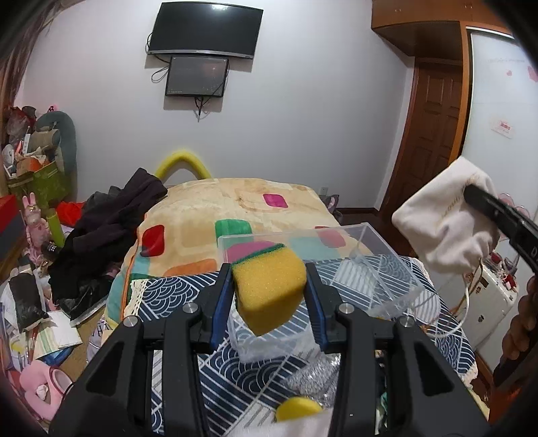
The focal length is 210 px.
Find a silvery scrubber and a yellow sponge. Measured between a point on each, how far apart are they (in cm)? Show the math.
Silvery scrubber: pixel (312, 376), depth ≈ 16.7 cm
Yellow sponge: pixel (269, 289), depth ≈ 10.1 cm
Gap in the image plane ≈ 14.0 cm
Depth gap = 16.7 - 10.1 = 6.6 cm
Distance = sqrt(gap in the image plane^2 + depth gap^2) = sqrt(14.0^2 + 6.6^2) = 15.5 cm
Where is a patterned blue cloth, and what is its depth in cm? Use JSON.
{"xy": [235, 380], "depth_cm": 17.6}
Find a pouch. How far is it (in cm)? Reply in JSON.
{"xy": [444, 219], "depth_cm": 13.0}
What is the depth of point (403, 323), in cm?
6.1
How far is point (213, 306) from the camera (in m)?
0.078
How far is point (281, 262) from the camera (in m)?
0.113
